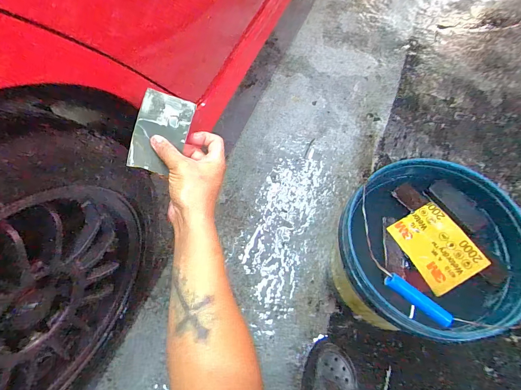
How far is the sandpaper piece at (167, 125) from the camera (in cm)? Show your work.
Opposite edges: (171, 95), (149, 171)
Actual size ≈ 10.8 cm
Apparent size = √((171 - 149)² + (171 - 95)²) = 79 px
Focal length ≈ 300 px
Depth = focal length · actual size / apparent size = 300 · 10.8 / 79 = 41.0 cm
